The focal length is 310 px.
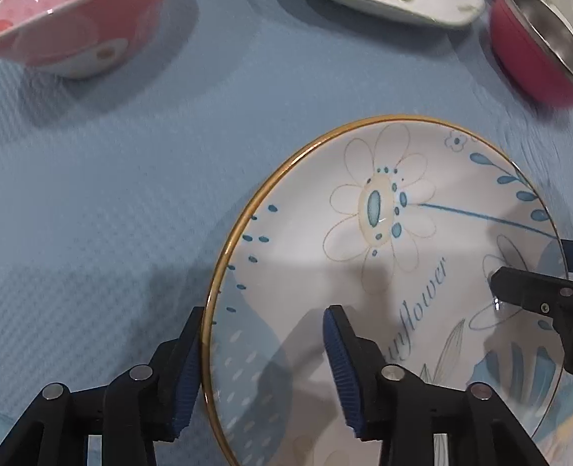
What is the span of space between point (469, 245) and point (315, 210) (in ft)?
0.322

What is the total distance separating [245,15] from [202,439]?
0.278m

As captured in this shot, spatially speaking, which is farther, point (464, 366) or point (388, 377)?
point (464, 366)

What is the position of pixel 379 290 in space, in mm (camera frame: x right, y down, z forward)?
(47, 29, 149)

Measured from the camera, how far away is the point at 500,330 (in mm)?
148

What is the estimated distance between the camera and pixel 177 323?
0.139 m

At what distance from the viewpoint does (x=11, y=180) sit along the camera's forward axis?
0.140 meters

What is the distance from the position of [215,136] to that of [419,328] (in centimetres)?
15.3

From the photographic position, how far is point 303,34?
190 millimetres

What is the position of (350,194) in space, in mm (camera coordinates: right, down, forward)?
(30, -18, 140)

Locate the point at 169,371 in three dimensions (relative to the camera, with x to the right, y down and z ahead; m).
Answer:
(-0.034, 0.041, 0.079)

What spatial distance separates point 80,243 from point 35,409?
4.25 inches

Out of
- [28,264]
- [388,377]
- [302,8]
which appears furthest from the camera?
[302,8]

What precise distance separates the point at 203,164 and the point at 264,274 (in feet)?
0.236

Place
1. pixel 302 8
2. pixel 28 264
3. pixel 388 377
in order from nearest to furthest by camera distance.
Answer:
pixel 388 377 → pixel 28 264 → pixel 302 8

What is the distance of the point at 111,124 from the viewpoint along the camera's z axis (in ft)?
0.514

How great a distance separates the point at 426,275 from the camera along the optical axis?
153mm

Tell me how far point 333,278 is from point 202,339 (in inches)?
2.80

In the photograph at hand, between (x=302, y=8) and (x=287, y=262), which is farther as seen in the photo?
(x=302, y=8)

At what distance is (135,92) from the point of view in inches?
6.44

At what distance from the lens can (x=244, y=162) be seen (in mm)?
161

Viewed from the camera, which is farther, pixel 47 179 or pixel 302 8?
pixel 302 8

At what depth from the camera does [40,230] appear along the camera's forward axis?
0.450 ft
